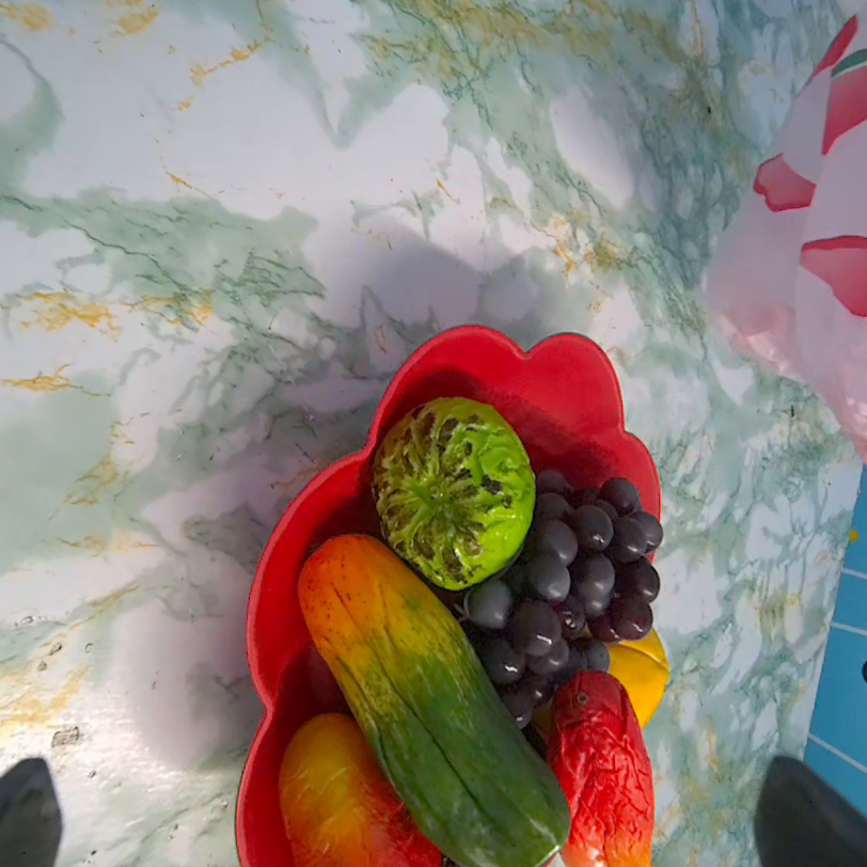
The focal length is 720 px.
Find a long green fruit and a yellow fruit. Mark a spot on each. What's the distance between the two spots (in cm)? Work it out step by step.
Long green fruit: at (476, 787), depth ≈ 24.0 cm
Yellow fruit: at (640, 658), depth ≈ 34.1 cm
Offset in the image plane ≈ 8.9 cm
Depth offset = 34.1 − 24.0 = 10.1 cm
Total distance = √(offset in the image plane² + depth offset²) = √(8.9² + 10.1²) = 13.5 cm
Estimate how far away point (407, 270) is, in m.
0.322
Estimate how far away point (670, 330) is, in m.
0.479
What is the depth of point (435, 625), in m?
0.263
